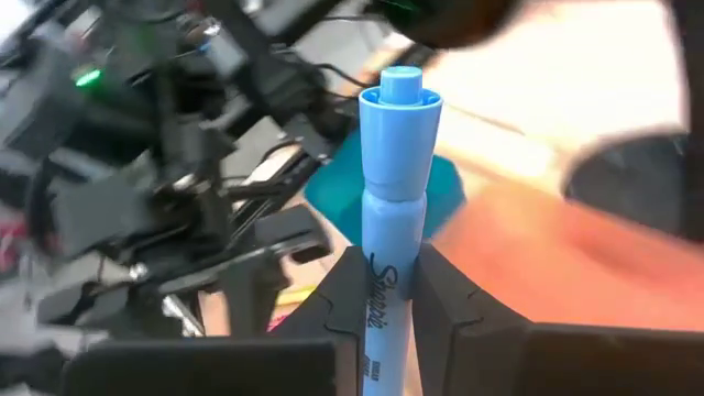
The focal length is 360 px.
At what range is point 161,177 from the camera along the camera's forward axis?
177 mm

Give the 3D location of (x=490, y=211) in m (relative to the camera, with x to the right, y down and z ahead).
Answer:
(0.145, 0.011, 0.367)

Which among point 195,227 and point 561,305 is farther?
point 561,305

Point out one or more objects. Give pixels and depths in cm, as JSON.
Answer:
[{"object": "blue marker", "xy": [397, 198], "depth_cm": 8.4}]

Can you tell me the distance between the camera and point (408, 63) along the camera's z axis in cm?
62.9

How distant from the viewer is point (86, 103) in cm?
18.8

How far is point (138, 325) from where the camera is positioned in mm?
206

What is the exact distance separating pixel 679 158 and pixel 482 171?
17.1cm

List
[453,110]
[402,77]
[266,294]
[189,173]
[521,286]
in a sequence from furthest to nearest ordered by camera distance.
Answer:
[453,110] > [521,286] > [266,294] > [189,173] > [402,77]

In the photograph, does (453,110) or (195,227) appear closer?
(195,227)

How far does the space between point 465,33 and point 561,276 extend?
0.688 feet

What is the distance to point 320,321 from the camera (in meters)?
0.062

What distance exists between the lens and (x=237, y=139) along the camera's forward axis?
2.901 ft

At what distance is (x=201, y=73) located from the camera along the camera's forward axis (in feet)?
0.879

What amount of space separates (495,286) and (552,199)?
0.305 feet

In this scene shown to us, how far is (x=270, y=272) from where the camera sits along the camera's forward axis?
218 mm

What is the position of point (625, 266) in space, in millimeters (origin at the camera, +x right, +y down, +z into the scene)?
(206, 49, 264)

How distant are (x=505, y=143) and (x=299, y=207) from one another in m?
0.298
